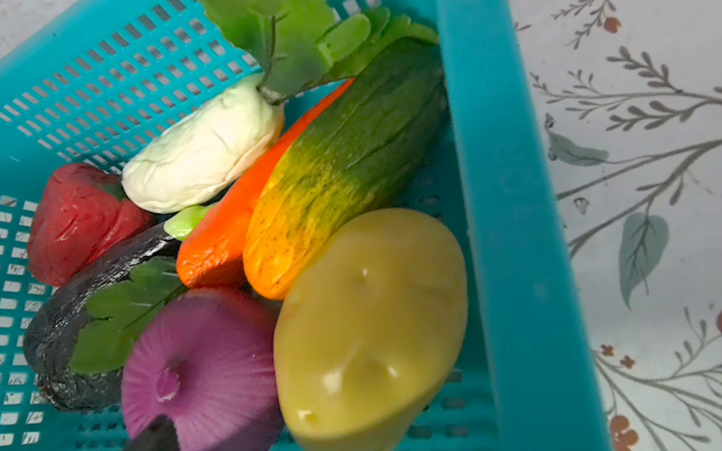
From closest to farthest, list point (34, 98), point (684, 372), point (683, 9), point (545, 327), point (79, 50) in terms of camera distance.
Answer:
point (545, 327) < point (684, 372) < point (683, 9) < point (79, 50) < point (34, 98)

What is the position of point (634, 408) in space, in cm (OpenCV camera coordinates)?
(9.3, 5.8, 15.9)

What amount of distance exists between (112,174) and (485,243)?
25.4 cm

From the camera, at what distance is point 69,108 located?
0.244 m

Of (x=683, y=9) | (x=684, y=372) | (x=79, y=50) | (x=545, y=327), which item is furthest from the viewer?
(x=79, y=50)

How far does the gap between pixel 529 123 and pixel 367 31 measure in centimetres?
10.8

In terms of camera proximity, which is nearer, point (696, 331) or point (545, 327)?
point (545, 327)

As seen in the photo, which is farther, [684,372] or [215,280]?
[215,280]

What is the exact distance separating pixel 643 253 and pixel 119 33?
0.240 metres

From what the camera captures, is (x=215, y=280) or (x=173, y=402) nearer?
(x=173, y=402)

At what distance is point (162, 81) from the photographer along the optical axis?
23.0 cm

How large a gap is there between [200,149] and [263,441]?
117mm

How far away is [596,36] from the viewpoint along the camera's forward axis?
197 mm

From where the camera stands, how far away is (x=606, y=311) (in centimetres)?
17.0

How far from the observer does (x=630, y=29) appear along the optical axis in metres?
0.190

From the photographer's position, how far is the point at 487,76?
0.097 m

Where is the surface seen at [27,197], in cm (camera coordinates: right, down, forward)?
(-20.9, -1.7, 28.0)

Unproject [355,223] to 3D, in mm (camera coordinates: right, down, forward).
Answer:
(-2, -1, 156)

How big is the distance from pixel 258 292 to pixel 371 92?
8.4cm

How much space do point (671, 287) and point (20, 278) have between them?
1.095 ft

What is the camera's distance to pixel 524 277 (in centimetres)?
8.3

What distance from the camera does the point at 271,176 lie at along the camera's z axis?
0.178m

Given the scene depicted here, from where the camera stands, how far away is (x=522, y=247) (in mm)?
85
